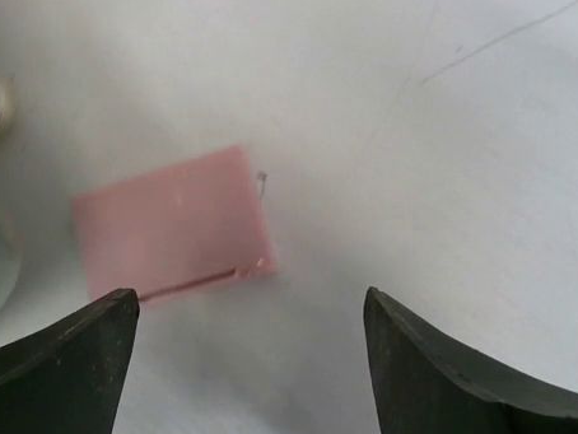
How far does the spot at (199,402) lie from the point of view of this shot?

18.6 cm

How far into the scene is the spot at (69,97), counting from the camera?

21.8 cm

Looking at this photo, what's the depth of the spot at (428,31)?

20.7 cm

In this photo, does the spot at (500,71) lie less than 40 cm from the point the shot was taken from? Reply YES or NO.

YES

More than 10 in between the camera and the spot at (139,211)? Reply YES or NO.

NO

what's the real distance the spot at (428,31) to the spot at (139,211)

13.7 cm

